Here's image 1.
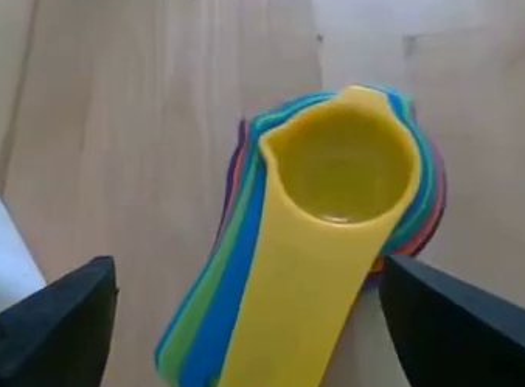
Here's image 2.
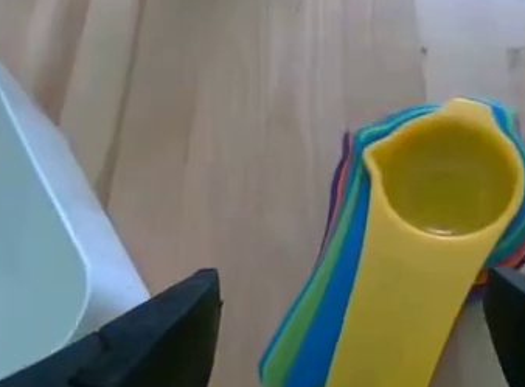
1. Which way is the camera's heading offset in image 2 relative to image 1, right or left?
Left.
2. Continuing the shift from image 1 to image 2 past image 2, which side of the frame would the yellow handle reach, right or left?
Right.
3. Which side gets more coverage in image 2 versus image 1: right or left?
Left.
